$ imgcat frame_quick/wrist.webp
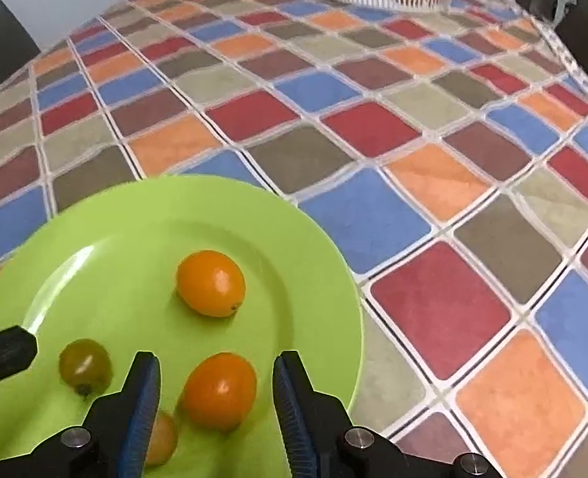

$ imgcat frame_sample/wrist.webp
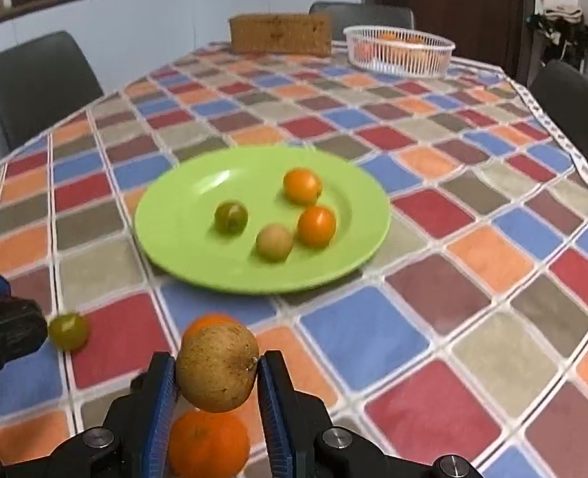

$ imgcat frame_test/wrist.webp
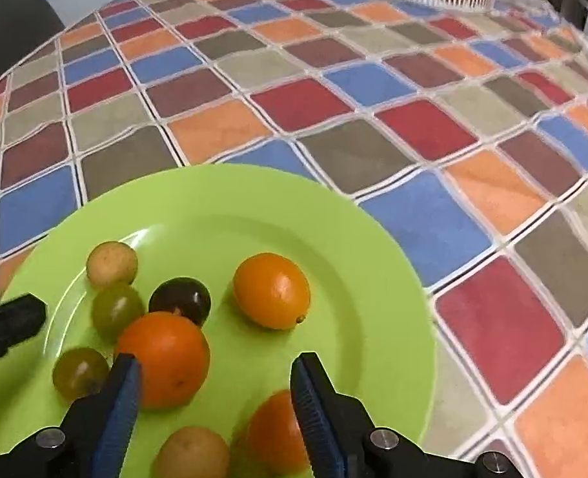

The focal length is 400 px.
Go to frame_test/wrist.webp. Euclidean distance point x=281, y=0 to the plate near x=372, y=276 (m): 0.481
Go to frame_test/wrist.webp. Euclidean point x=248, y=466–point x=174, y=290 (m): 0.083
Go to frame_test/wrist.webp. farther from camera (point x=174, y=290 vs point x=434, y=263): point x=434, y=263
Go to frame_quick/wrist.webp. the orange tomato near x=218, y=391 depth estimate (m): 0.152
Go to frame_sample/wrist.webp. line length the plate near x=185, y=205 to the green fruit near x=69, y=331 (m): 0.169
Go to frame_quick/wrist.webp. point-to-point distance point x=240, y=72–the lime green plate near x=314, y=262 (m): 0.275
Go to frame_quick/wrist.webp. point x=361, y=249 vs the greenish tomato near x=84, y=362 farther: point x=361, y=249
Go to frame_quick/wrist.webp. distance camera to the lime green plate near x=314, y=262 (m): 0.210
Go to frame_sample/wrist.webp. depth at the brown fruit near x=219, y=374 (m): 0.107
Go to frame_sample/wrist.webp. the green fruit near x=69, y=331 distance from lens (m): 0.220
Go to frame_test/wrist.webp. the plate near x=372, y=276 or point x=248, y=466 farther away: plate near x=372, y=276
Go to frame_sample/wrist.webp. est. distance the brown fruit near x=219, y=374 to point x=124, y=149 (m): 0.451
